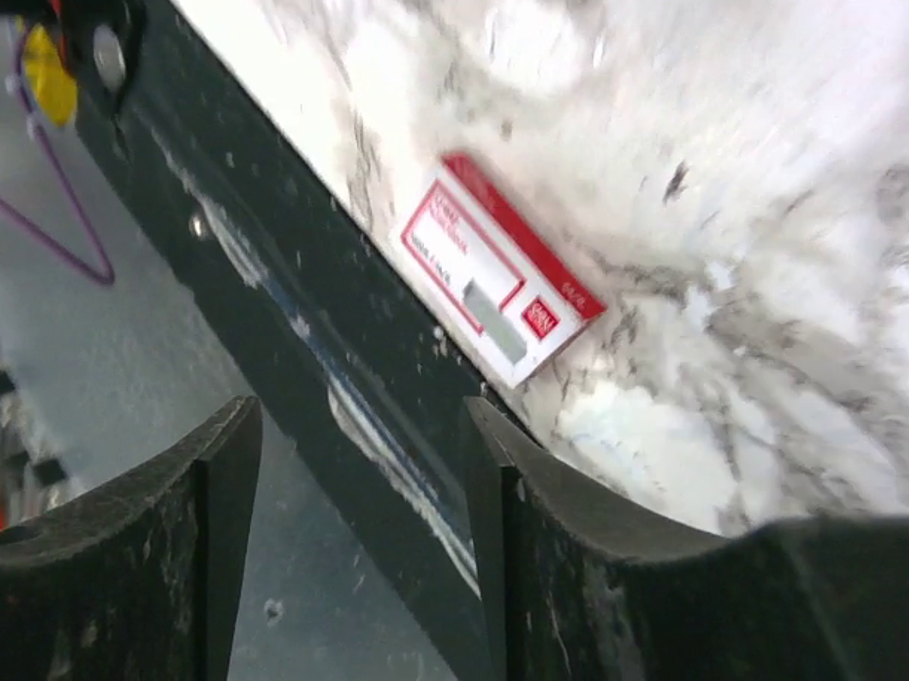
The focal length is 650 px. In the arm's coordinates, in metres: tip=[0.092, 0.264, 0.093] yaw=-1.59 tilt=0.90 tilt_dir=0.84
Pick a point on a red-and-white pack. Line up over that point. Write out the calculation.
Red-and-white pack: at (476, 257)
Spot straight below the gripper: (522, 335)
Gap right in the picture ≈ -0.017 m
Gap up in the picture ≈ 0.022 m
Picture right, in the arm's axes = (cos(yaw), sin(yaw)) = (cos(-1.59), sin(-1.59)) = (-0.019, -1.000)
Picture up, in the arm's axes = (-sin(yaw), cos(yaw)) = (1.000, -0.019)
Move = gap right × picture right + gap up × picture up = -0.017 × (-0.019, -1.000) + 0.022 × (1.000, -0.019) = (0.022, 0.017) m
Goal = tip + move = (0.092, 0.264) + (0.022, 0.017) = (0.114, 0.281) m
Length of the move = √(0.022² + 0.017²) = 0.028 m
Lined up before moving (within 0.02 m)? 0.028 ≥ 0.02, so no
